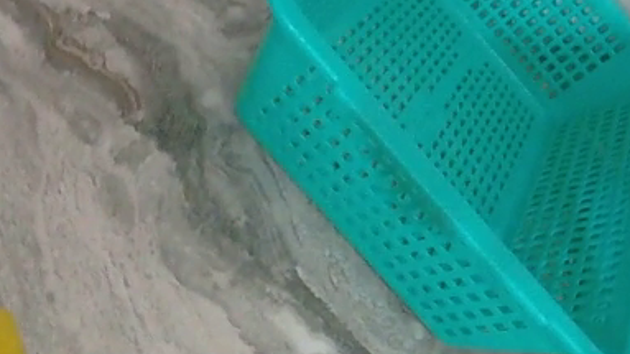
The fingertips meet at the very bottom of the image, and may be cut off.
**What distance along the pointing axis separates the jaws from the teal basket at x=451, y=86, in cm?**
40.0 centimetres

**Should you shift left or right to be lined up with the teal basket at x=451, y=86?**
Right

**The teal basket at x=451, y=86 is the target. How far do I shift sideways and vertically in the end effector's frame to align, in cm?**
Right 8.7 centimetres; down 13.7 centimetres

